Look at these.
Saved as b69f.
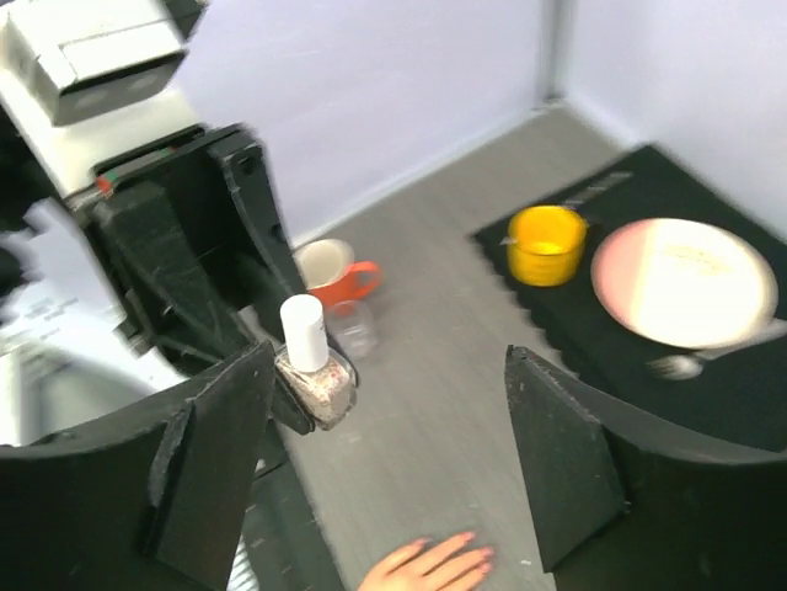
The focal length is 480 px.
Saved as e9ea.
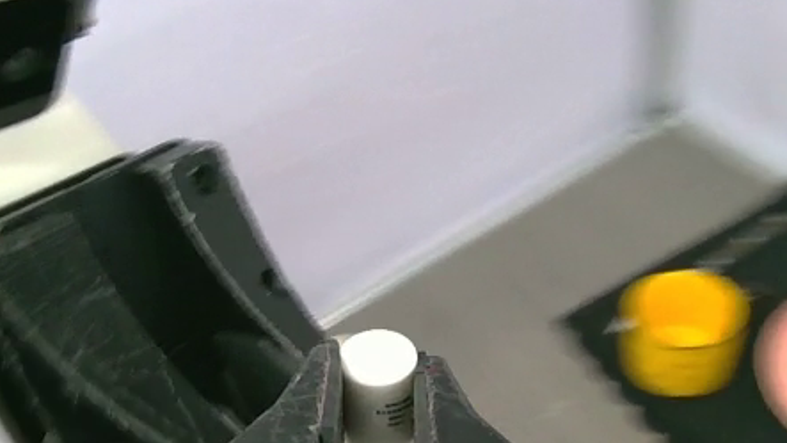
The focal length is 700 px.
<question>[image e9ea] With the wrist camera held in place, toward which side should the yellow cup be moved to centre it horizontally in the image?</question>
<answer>left</answer>
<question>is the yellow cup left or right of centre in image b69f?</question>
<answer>right</answer>
